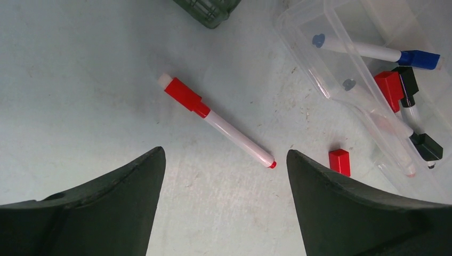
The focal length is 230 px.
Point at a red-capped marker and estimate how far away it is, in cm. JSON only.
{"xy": [178, 90], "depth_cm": 15.3}
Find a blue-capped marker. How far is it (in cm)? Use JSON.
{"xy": [418, 58], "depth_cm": 17.6}
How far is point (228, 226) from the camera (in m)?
0.20
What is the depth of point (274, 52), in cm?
17.4
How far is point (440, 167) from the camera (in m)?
0.24
